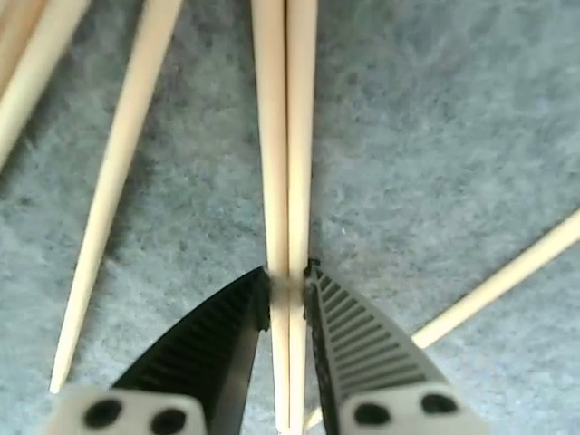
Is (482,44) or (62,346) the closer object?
(482,44)

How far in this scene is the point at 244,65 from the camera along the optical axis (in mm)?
83

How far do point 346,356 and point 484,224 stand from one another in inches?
2.06

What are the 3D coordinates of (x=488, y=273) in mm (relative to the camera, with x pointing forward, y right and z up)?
(123, 59, -17)

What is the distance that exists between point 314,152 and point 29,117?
0.064m

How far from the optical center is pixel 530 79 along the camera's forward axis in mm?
84

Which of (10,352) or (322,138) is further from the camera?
(10,352)

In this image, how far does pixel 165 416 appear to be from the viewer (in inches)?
2.90

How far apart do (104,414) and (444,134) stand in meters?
0.089

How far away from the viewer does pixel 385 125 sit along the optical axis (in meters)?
0.091

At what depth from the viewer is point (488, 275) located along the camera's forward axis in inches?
4.85

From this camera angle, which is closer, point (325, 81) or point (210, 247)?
point (325, 81)

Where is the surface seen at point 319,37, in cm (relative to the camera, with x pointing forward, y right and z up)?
(7.9, 0.6, 3.4)

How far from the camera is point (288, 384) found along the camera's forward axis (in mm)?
154

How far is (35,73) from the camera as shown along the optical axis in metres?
0.079

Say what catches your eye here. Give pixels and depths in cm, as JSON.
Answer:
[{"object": "slanting stick", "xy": [507, 273], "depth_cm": 12.2}, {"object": "carpet", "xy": [453, 136], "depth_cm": 9.3}]

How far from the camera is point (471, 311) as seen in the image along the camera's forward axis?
0.439 feet

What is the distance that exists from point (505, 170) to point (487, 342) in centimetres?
7.6
